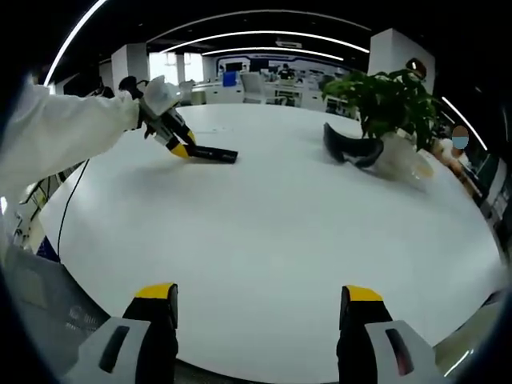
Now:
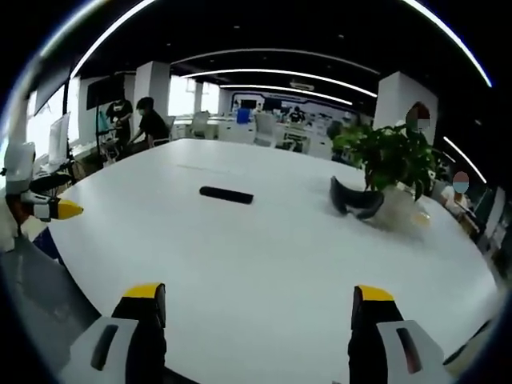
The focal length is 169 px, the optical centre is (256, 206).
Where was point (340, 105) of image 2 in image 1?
[331, 61]
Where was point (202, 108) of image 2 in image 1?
[186, 78]
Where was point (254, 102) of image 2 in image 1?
[240, 64]
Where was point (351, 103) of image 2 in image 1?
[342, 59]
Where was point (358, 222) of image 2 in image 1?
[357, 170]
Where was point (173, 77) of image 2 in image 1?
[151, 54]
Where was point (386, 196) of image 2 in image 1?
[386, 143]
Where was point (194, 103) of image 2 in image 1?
[177, 75]
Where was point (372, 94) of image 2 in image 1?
[364, 49]
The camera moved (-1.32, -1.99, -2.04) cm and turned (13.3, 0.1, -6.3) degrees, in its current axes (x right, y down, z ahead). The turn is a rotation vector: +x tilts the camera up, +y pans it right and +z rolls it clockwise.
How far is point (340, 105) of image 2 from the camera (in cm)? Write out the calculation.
In image 1: (331, 61)
Lens distortion: too large to triangulate
Depth by eye: about 415.9 cm
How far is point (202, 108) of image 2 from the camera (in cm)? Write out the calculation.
In image 1: (186, 78)
Lens distortion: too large to triangulate
Depth by eye: about 462.2 cm
